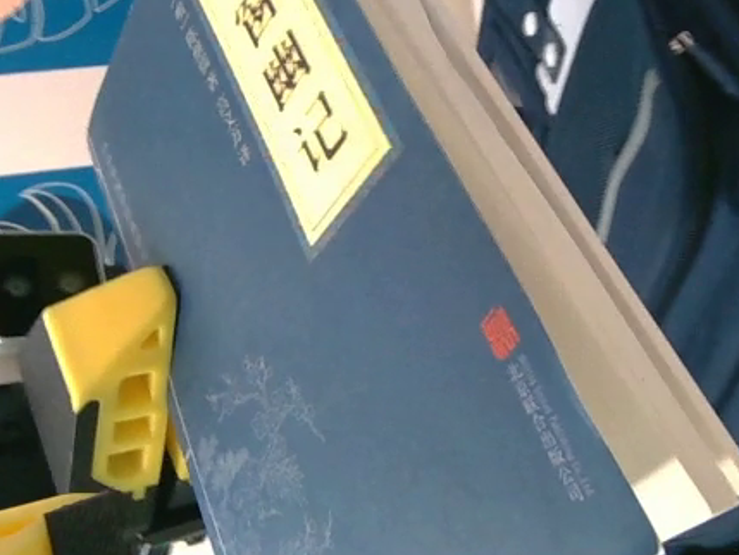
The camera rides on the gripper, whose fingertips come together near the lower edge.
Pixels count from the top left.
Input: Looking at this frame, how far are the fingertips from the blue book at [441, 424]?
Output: Around 1.1 in, I'd say.
